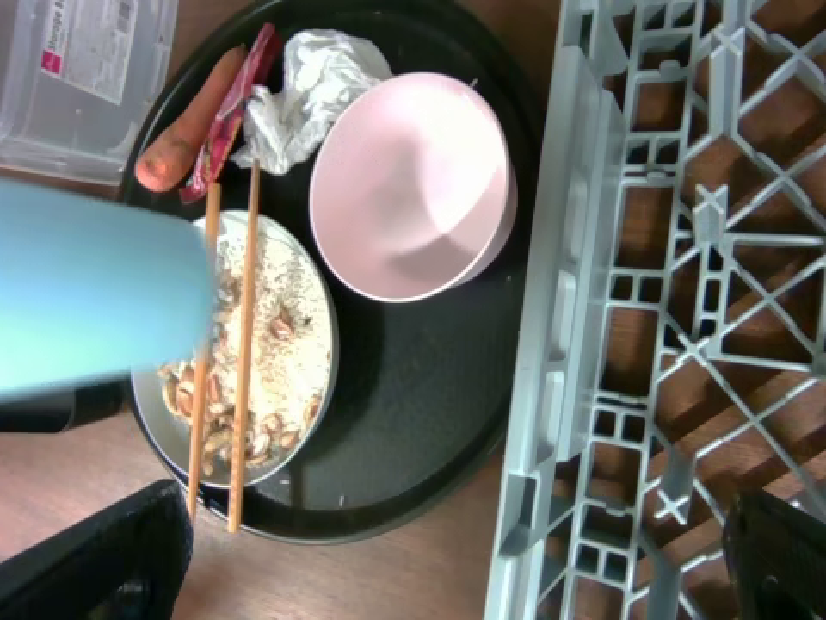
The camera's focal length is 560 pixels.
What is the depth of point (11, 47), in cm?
35.6
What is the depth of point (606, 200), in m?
0.252
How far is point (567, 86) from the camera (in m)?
0.206
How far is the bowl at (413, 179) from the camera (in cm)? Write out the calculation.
Real size ≈ 11.4 cm
Opposite edges: (310, 212), (509, 162)
Apparent size = √((509 − 310)² + (212 − 162)²) = 205 px
Depth = focal length × real size ÷ apparent size = 560 × 11.4 ÷ 205 = 31.1 cm
